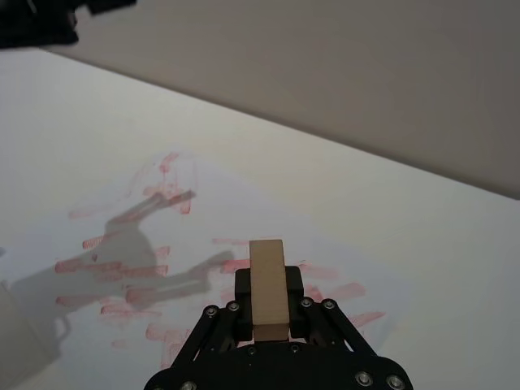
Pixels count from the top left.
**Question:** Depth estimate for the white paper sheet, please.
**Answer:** 0.249m

